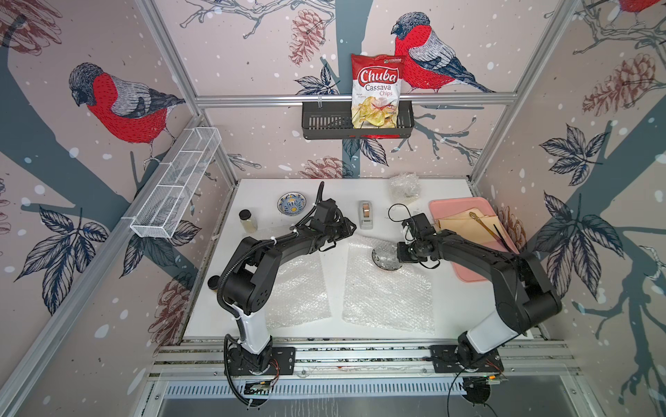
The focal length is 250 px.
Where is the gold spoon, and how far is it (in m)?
(471, 214), 1.084 m
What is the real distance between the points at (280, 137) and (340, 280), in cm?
64.6
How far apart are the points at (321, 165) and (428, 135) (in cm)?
50.6
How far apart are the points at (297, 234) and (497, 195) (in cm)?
92.9
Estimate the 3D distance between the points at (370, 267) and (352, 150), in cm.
53.2
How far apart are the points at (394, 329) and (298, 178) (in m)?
0.795
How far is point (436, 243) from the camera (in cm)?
66.3
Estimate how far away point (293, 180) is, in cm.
125.1
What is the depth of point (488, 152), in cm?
112.1
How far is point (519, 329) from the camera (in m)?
0.461
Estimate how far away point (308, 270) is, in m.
0.924
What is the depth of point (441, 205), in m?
1.118
